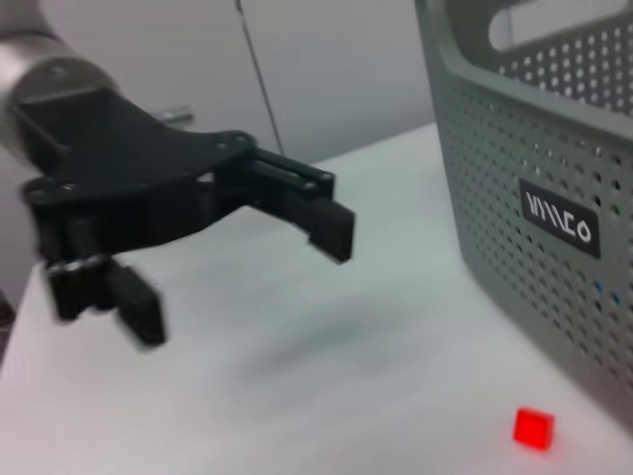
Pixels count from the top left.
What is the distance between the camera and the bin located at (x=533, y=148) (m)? Approximately 0.266 metres
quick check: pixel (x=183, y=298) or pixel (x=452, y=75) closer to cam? Pixel (x=452, y=75)
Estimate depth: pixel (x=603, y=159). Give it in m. Approximately 0.221 metres
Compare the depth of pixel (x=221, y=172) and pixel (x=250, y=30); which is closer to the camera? Pixel (x=221, y=172)
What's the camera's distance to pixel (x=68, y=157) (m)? Approximately 0.254 metres
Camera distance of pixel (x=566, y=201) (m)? Approximately 0.256 metres
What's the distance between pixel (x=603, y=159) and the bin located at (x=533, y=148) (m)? Approximately 0.047 metres
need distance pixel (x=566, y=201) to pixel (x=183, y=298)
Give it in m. Approximately 0.333 metres
